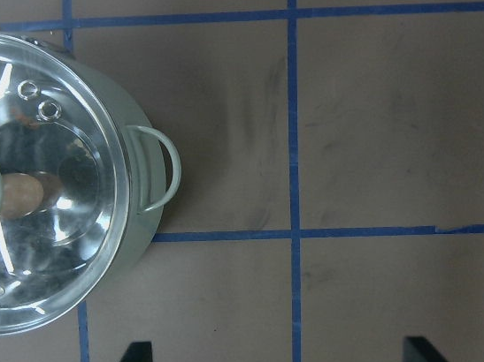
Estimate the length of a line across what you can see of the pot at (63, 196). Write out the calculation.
Actual size ≈ 20.7 cm
Opposite edges: (69, 56), (69, 310)
Size in pixels = 310 - 56 = 254 px
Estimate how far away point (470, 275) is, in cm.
44.7
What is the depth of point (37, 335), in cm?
46.9
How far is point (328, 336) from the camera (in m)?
0.458
